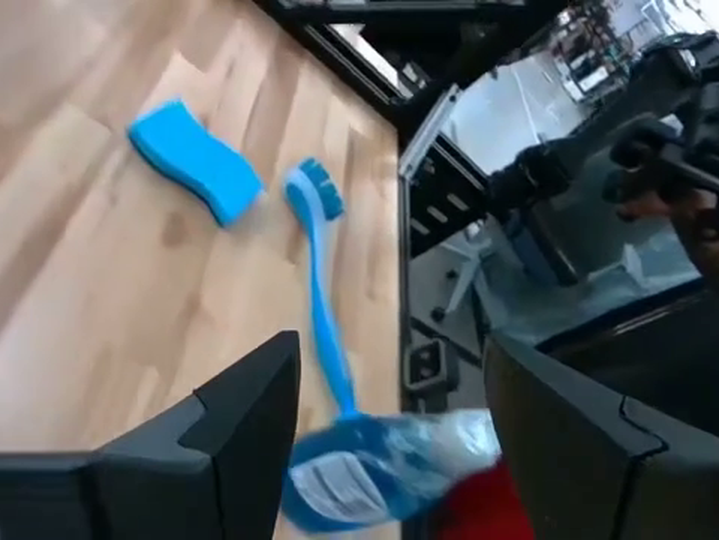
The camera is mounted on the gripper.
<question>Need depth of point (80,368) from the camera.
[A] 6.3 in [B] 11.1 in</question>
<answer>B</answer>
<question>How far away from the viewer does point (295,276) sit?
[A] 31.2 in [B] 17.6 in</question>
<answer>B</answer>
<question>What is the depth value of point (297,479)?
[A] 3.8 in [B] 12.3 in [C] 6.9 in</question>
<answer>B</answer>
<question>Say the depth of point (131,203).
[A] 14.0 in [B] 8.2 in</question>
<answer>A</answer>
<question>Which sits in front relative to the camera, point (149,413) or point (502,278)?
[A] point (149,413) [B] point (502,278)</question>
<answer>A</answer>
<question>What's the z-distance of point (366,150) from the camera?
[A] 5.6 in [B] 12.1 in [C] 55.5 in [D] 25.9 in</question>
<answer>D</answer>
